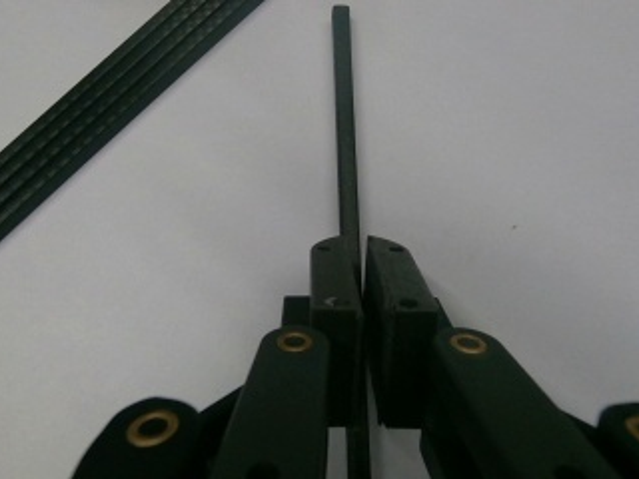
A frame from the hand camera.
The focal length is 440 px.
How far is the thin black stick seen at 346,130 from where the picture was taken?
Around 13.7 centimeters.
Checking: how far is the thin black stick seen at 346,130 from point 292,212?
Around 3.2 centimeters.
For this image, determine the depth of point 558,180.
Around 12.8 centimeters.
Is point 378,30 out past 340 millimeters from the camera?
No.
